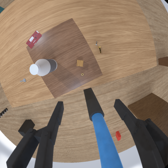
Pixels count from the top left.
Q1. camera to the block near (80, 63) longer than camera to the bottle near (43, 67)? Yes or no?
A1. yes

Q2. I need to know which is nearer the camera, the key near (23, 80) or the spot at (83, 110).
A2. the key near (23, 80)

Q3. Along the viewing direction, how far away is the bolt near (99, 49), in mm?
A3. I'd estimate 306 millimetres.

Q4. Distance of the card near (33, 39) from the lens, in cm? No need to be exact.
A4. Maybe 26 centimetres.

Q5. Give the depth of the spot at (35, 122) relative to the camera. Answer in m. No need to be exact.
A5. It's roughly 1.26 metres from the lens.

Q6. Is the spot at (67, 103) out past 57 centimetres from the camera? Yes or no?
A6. yes

